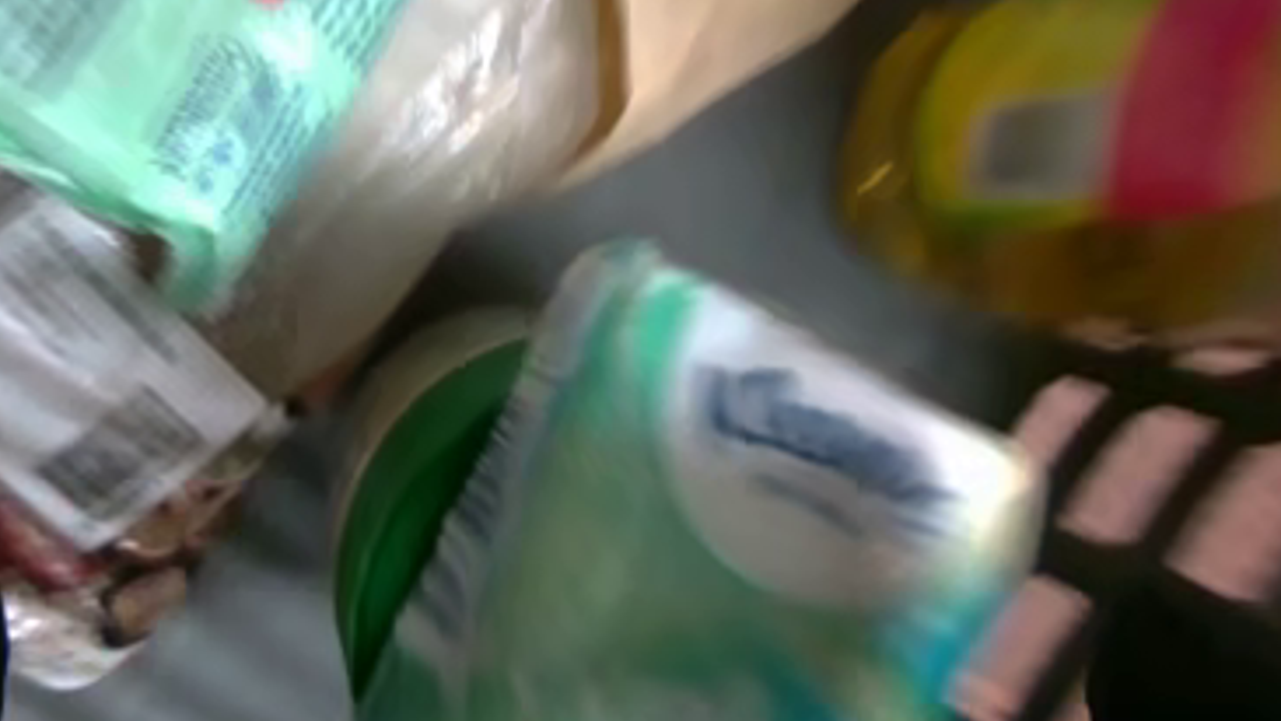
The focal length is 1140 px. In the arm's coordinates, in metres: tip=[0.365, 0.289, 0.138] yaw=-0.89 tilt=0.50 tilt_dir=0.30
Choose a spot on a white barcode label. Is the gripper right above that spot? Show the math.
White barcode label: at (36, 348)
Where the gripper would land: (486, 570)
Offset right in the picture ≈ -0.056 m
Offset up in the picture ≈ 0.014 m
Picture right, in the arm's axes = (cos(yaw), sin(yaw)) = (cos(-0.89), sin(-0.89)) = (0.629, -0.777)
Picture up, in the arm's axes = (-sin(yaw), cos(yaw)) = (0.777, 0.629)
Move = offset right × picture right + offset up × picture up = -0.056 × (0.629, -0.777) + 0.014 × (0.777, 0.629) = (-0.024, 0.052) m
Target = tip + move = (0.365, 0.289) + (-0.024, 0.052) = (0.341, 0.341) m
Distance to move = √((-0.024)² + 0.052²) = 0.057 m
Lined up (within 0.02 m)? 0.057 ≥ 0.02, so no
